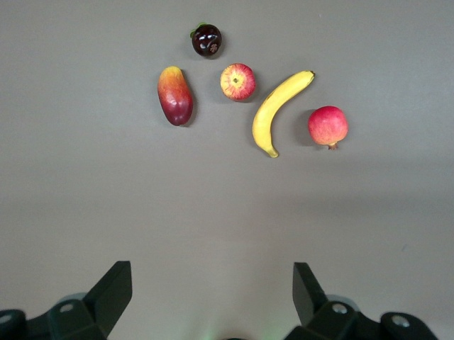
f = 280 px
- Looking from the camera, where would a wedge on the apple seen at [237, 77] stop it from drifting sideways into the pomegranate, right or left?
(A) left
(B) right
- (B) right
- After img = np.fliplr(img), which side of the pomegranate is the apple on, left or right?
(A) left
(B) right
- (B) right
